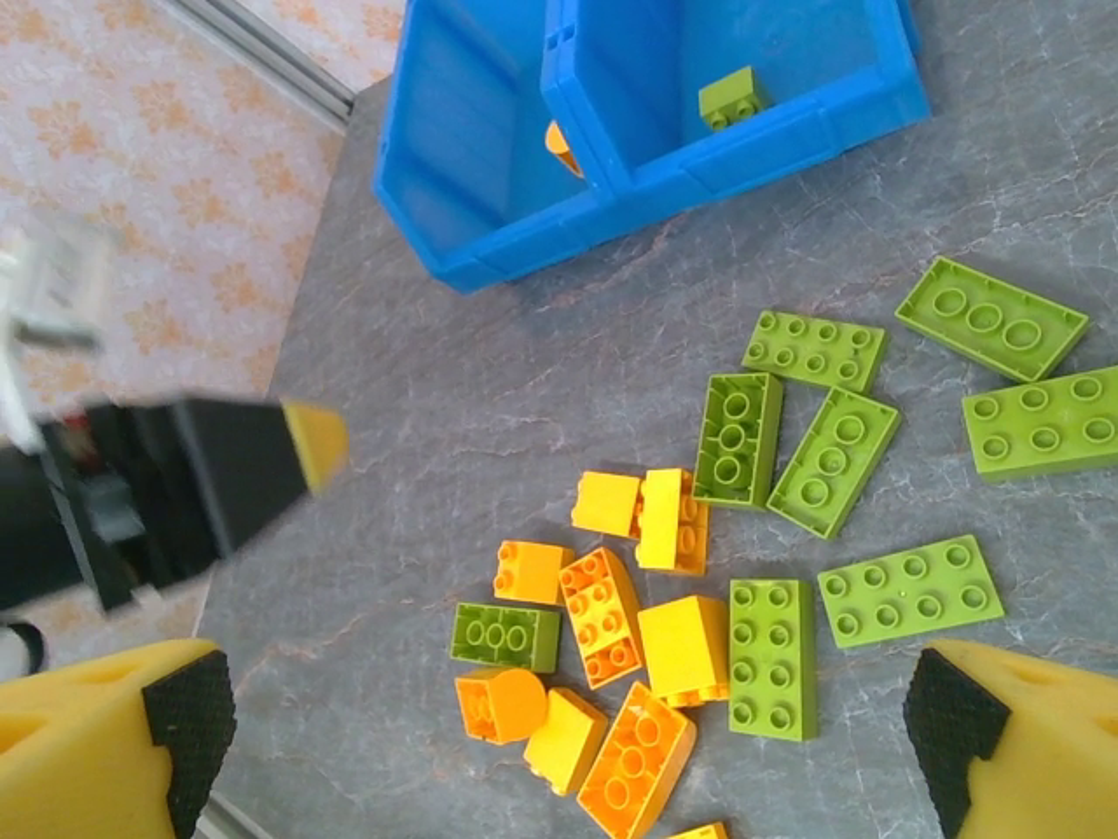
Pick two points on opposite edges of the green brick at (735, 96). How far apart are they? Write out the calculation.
True size ~ 3.2 cm
Edges: (700, 114), (755, 87)
Size in pixels = sqrt((755 - 700)**2 + (114 - 87)**2) = 61 px
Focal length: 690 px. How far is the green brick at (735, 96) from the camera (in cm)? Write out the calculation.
Distance = focal length * true size / size in pixels = 690 * 3.2 / 61 = 36.2 cm
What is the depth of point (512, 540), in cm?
38.6
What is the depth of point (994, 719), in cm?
7.5
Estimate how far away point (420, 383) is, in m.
0.531
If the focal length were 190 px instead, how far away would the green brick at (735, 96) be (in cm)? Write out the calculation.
Distance = focal length * true size / size in pixels = 190 * 3.2 / 61 = 10.0 cm
